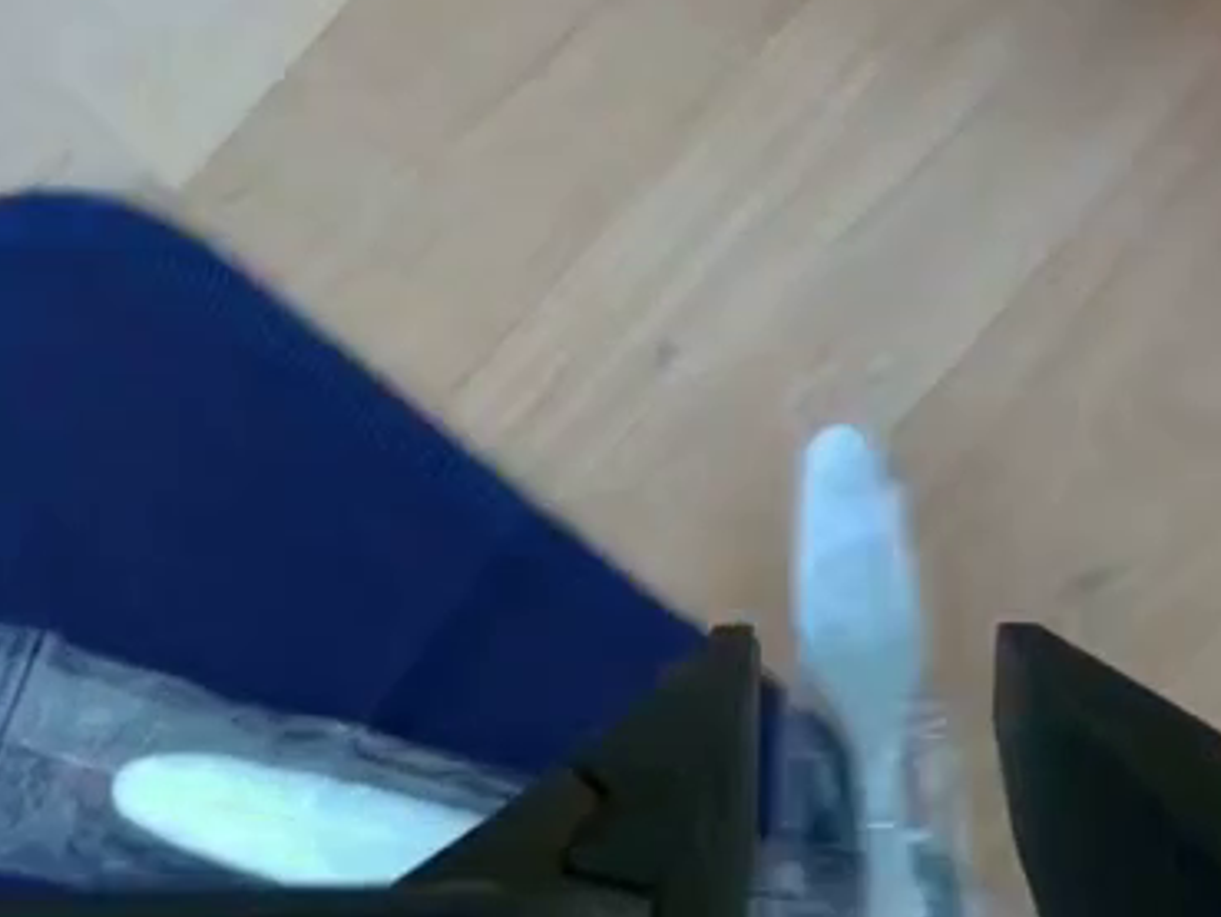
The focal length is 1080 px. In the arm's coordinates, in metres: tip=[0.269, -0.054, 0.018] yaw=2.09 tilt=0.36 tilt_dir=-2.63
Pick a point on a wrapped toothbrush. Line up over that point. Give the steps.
Wrapped toothbrush: pixel (848, 614)
Going straight down, the gripper lands at: (850, 628)
Offset right in the image ≈ 0.000 m
Offset up in the image ≈ 0.001 m
Image right, in the arm's axes = (cos(yaw), sin(yaw)) = (cos(2.09), sin(2.09)) = (-0.496, 0.868)
Image up, in the arm's axes = (-sin(yaw), cos(yaw)) = (-0.868, -0.496)
Move = offset right × image right + offset up × image up = 0.000 × (-0.496, 0.868) + 0.001 × (-0.868, -0.496) = (-0.001, 0.000) m
New position = tip + move = (0.269, -0.054) + (-0.001, 0.000) = (0.268, -0.054) m
Length of the move = √((-0.001)² + 0.000²) = 0.001 m
Already lined up (within 0.02 m)? 0.001 < 0.02, so yes
